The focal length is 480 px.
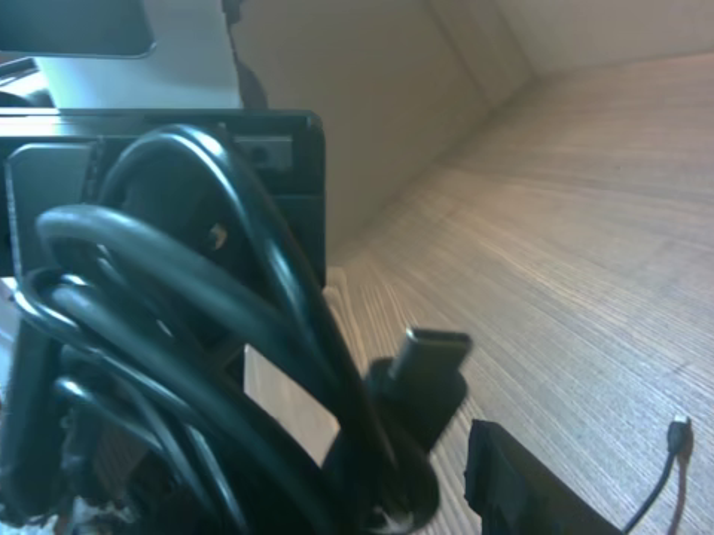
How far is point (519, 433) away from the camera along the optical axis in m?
0.370

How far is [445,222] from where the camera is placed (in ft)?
2.427

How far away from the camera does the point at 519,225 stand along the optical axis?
1.942 ft

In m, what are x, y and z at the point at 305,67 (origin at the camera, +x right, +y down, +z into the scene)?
(-0.095, -0.375, 0.906)

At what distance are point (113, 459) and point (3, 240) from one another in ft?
0.263

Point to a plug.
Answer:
(426, 357)

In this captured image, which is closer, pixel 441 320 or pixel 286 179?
pixel 286 179

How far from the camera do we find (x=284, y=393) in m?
0.683

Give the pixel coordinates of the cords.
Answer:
(174,297)

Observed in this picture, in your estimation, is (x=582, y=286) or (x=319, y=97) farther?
(x=319, y=97)

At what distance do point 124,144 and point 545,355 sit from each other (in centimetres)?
38.0

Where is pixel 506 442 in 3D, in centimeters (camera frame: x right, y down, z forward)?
(2.5, 2.9, 8.0)

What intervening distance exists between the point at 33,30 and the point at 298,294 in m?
0.094

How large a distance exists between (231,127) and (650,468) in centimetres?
30.9

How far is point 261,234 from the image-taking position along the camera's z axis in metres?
0.077

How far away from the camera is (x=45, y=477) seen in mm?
87

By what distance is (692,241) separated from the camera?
0.389m

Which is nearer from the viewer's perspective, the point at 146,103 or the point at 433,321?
the point at 146,103

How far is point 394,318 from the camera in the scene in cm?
62.7
